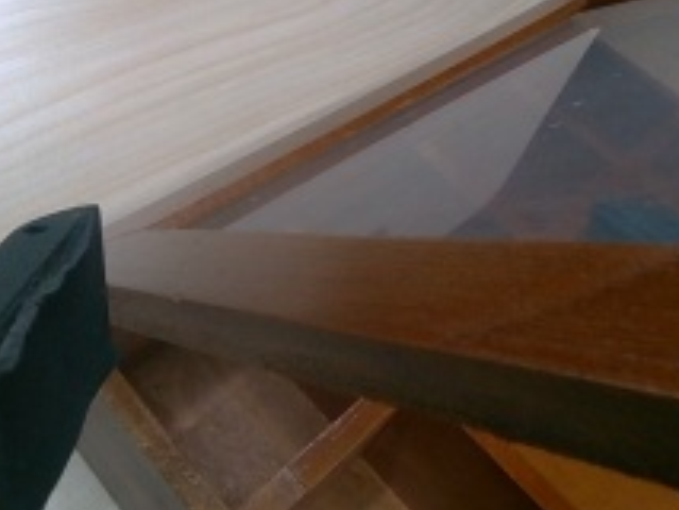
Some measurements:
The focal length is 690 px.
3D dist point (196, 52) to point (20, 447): 0.260 m
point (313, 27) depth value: 0.340 m
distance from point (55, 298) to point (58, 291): 0.001 m
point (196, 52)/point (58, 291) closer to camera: point (58, 291)
